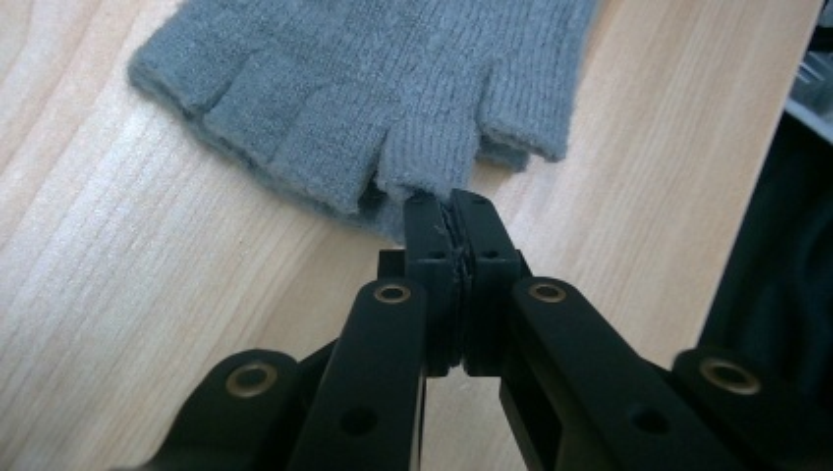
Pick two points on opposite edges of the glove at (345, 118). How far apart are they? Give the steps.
True size ≈ 11.5 cm
Edges: (183, 118), (568, 118)
Apparent size = 568 - 183 = 385 px
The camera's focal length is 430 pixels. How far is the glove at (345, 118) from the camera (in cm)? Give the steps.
Depth = focal length · true size / apparent size = 430 · 11.5 / 385 = 12.8 cm
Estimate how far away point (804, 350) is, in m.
0.173
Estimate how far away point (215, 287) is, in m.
0.123
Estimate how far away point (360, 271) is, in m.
0.132
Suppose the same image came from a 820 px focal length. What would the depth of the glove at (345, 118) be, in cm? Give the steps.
Depth = focal length · true size / apparent size = 820 · 11.5 / 385 = 24.5 cm
